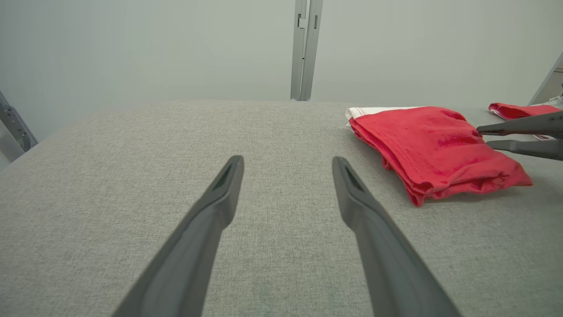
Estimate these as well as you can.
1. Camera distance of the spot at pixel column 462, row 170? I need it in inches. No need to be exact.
8 inches
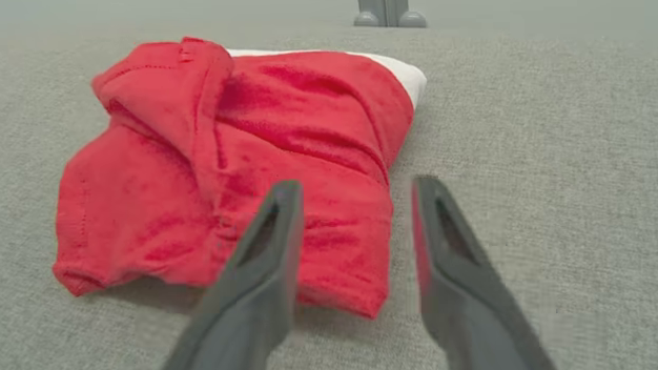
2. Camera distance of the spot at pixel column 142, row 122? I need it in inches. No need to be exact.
9 inches
